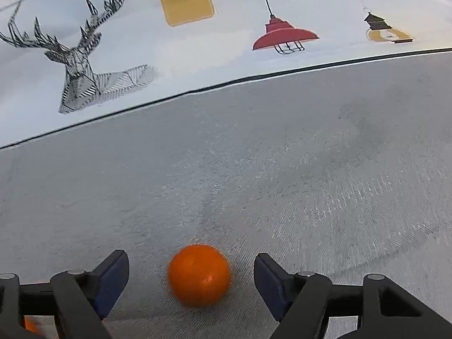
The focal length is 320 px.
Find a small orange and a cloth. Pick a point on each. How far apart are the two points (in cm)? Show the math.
Small orange: pixel (199, 275), depth ~ 17.3 cm
Cloth: pixel (195, 6), depth ~ 34.9 cm
Gap across the image ~ 27.0 cm
Depth gap = 34.9 - 17.3 = 17.6 cm
Distance = sqrt(gap across the image**2 + depth gap**2) = sqrt(27.0**2 + 17.6**2) = 32.2 cm
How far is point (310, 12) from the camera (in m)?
0.336
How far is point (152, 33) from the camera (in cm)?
36.1
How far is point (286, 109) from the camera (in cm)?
26.4
